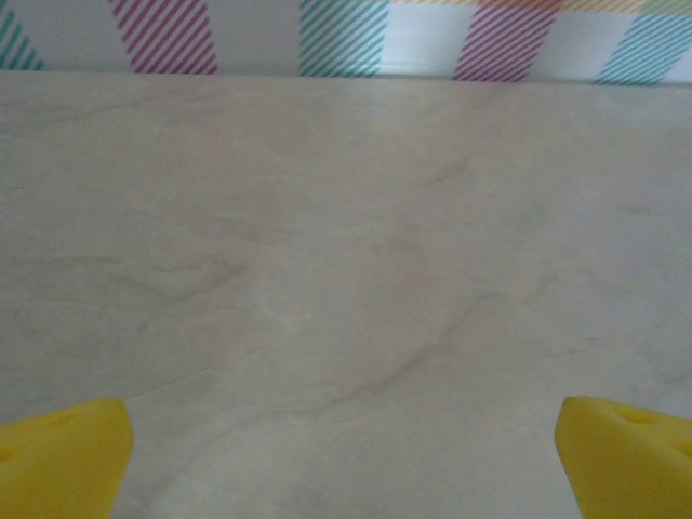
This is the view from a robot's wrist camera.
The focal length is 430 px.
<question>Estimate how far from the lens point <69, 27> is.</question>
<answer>15.9in</answer>
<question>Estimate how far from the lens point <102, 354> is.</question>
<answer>11.5in</answer>
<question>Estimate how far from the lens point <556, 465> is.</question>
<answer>11.0in</answer>
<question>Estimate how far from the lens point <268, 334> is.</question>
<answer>12.2in</answer>
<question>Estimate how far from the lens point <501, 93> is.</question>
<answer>18.6in</answer>
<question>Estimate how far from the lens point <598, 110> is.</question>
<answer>18.6in</answer>
